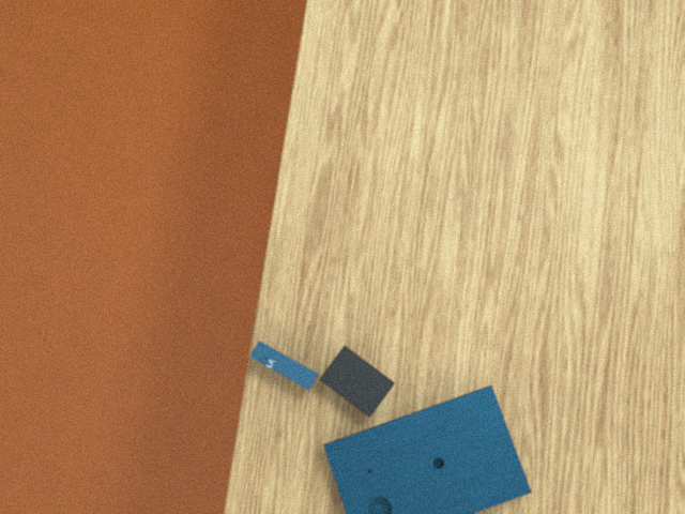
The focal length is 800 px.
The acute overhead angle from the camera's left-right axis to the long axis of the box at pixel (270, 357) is 29 deg.
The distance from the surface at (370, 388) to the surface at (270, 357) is 12 centimetres.
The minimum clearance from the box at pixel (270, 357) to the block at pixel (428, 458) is 6 centimetres.
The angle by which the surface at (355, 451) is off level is 0 deg.
